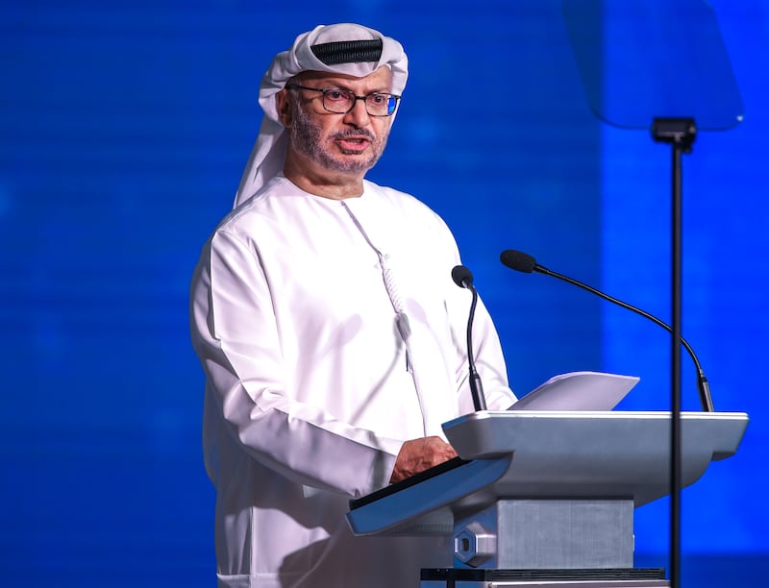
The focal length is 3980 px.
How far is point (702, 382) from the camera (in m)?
6.436
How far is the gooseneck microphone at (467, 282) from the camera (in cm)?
632.3
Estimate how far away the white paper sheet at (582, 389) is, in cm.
621.8
